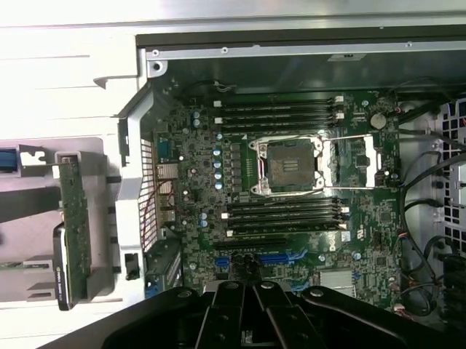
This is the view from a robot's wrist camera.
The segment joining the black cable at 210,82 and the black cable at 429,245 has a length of 329 mm.
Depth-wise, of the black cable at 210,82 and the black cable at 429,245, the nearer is the black cable at 210,82.
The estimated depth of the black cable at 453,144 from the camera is 354 mm.
